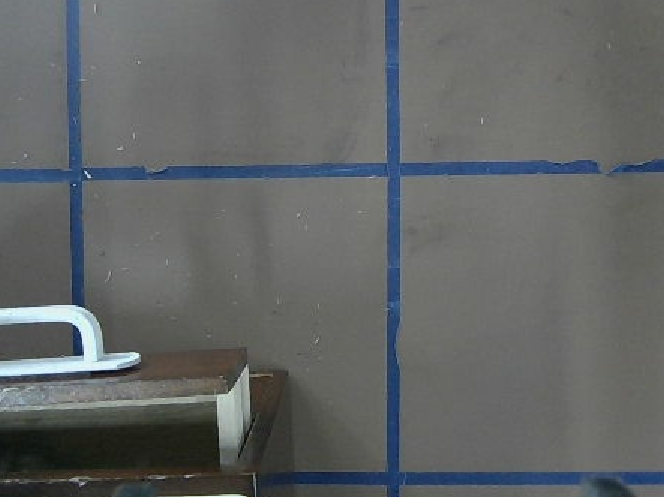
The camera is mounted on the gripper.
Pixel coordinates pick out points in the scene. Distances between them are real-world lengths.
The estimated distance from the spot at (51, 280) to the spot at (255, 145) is 19.0cm.
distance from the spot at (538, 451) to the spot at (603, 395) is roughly 6.5cm
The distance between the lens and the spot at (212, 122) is 52.8cm.
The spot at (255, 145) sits 52.9cm from the camera.
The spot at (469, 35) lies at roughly 52.5cm from the camera.
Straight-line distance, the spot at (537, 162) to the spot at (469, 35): 10.8cm.
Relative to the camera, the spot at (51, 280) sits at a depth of 53.4cm.
